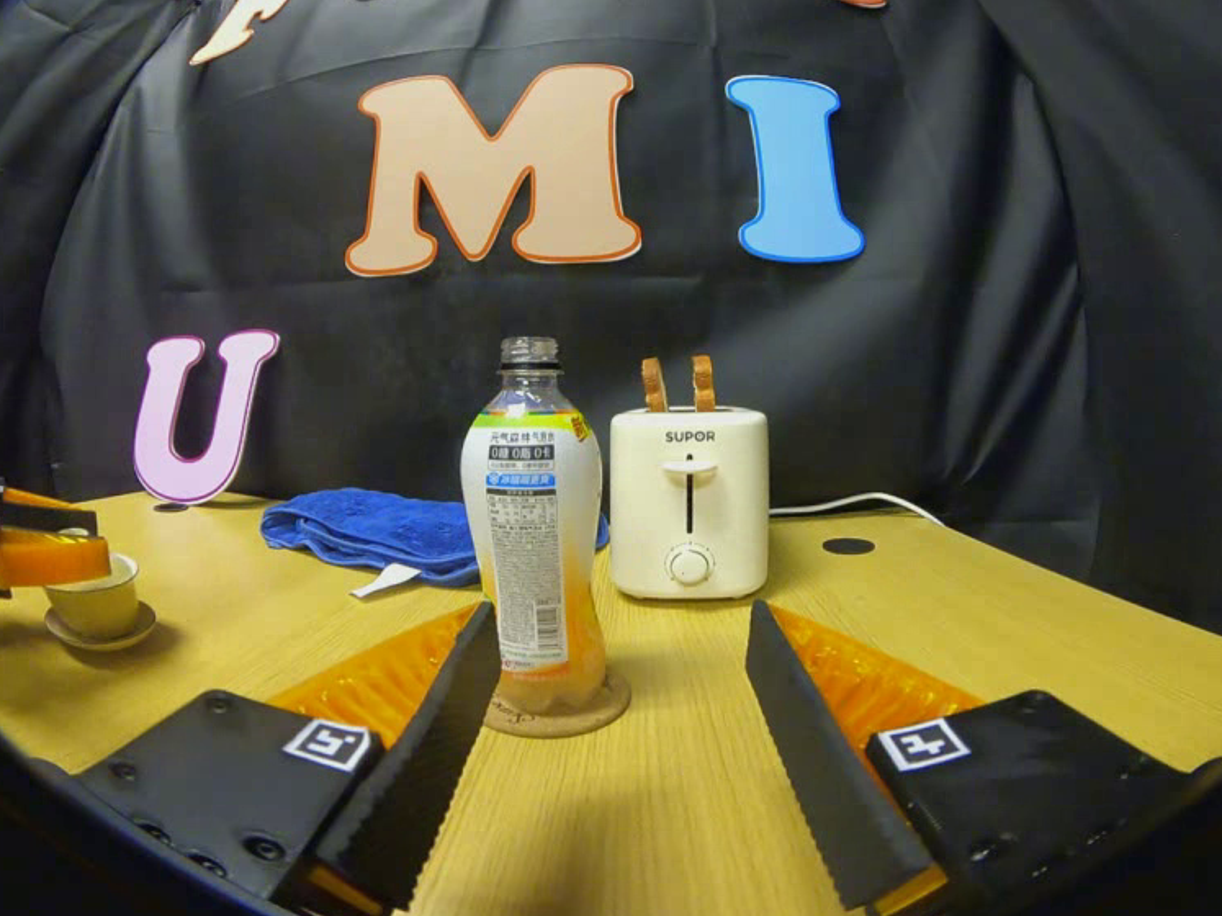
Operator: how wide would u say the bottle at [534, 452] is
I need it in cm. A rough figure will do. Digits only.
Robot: 6
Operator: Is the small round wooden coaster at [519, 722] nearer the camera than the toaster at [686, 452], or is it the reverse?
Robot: small round wooden coaster
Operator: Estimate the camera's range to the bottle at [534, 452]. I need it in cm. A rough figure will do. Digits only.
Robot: 21
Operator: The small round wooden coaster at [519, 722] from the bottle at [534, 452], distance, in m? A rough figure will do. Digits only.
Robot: 0.16
